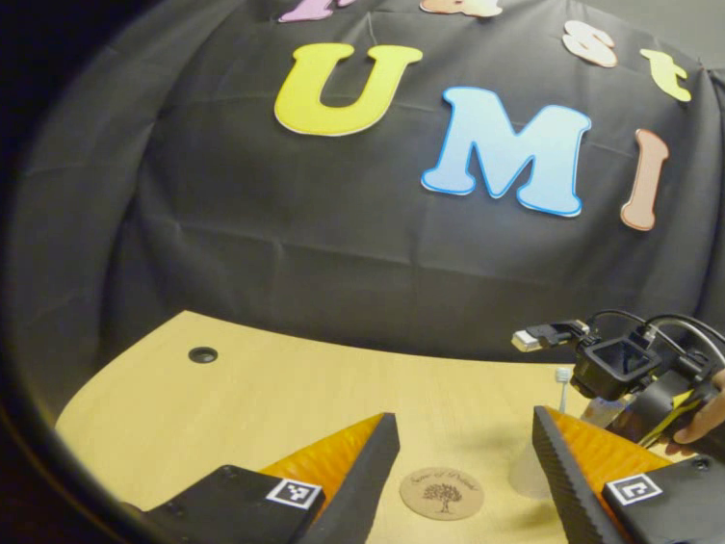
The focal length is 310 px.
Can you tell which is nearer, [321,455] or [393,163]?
[321,455]

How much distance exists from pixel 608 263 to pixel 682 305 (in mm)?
425

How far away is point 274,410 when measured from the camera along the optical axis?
428mm

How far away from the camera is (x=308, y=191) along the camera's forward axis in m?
0.713

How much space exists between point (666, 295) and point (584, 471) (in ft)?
3.466

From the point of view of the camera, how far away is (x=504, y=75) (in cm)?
62.0

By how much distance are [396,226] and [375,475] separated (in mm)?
644

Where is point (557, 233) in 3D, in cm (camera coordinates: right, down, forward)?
(48.8, -11.8, 66.1)

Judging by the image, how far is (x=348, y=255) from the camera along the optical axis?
2.374 feet

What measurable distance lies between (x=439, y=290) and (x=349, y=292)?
0.217 meters

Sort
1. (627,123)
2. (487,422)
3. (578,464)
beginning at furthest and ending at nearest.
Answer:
(627,123)
(487,422)
(578,464)

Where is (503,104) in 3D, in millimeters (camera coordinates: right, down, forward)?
(324, -509, 634)

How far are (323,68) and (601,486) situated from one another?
3.144 feet

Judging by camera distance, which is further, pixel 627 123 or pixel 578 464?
pixel 627 123

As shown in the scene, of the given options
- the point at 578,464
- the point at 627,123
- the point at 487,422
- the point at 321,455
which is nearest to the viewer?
the point at 578,464

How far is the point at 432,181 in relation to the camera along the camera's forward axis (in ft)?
2.238

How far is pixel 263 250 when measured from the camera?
742 millimetres

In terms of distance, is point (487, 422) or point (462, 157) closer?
point (487, 422)

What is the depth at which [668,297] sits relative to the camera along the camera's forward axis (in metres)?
0.625

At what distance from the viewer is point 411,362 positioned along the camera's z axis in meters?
0.642

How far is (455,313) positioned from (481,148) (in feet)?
1.542

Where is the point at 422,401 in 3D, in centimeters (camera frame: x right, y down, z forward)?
(9.2, 26.0, 49.7)

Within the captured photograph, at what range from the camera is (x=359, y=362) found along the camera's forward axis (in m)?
0.618
